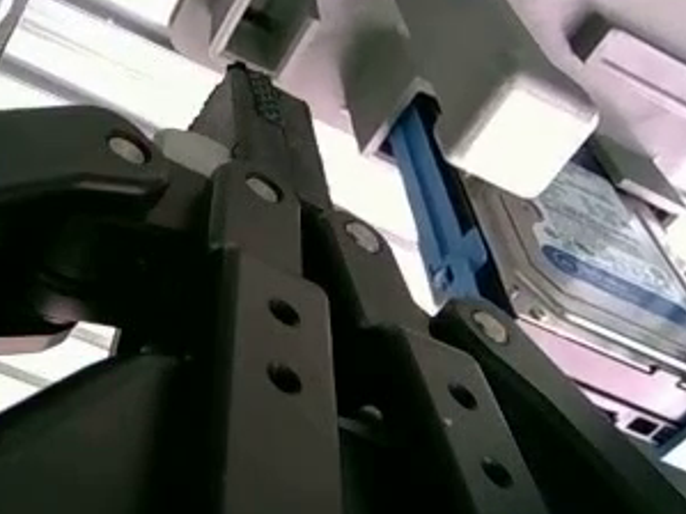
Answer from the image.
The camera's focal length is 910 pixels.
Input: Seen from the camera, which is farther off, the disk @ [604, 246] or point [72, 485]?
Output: Seen from the camera, of the disk @ [604, 246] and point [72, 485] the further one is the disk @ [604, 246].
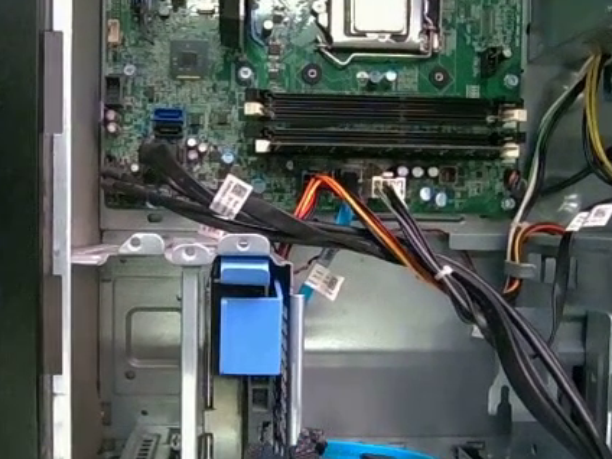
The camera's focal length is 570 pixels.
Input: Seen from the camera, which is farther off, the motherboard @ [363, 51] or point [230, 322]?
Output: Seen from the camera, of the motherboard @ [363, 51] and point [230, 322] the further one is the motherboard @ [363, 51].
